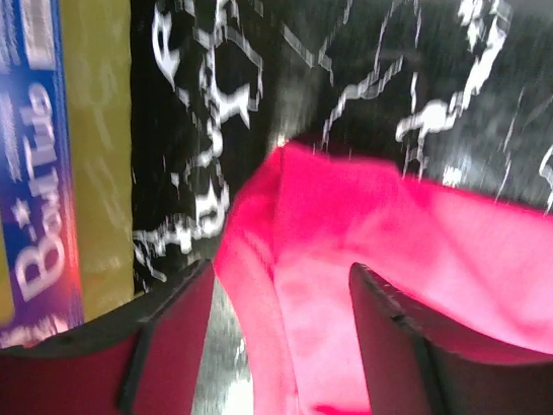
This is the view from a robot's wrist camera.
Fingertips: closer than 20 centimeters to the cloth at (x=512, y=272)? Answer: yes
